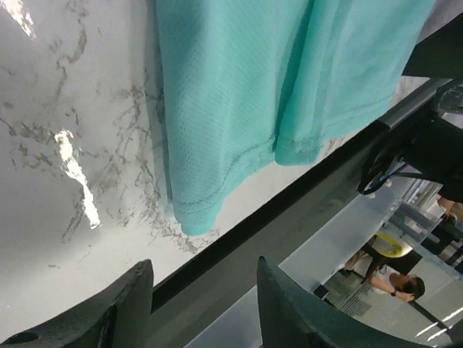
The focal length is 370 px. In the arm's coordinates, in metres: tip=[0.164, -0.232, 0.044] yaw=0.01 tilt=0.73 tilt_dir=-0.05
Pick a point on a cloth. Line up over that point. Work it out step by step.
Cloth: pixel (270, 77)
Going straight down, the gripper lands at: (142, 209)
Offset right in the image ≈ 0.065 m
Offset up in the image ≈ 0.044 m
Image right, in the arm's axes = (cos(yaw), sin(yaw)) = (cos(0.01), sin(0.01)) = (1.000, 0.010)
Image up, in the arm's axes = (-sin(yaw), cos(yaw)) = (-0.010, 1.000)
Move = offset right × image right + offset up × image up = 0.065 × (1.000, 0.010) + 0.044 × (-0.010, 1.000) = (0.065, 0.045) m
Goal = tip + move = (0.164, -0.232) + (0.065, 0.045) = (0.229, -0.187) m
Distance to move = √(0.065² + 0.045²) = 0.079 m
Lined up before the move (within 0.02 m)? 0.079 ≥ 0.02, so no
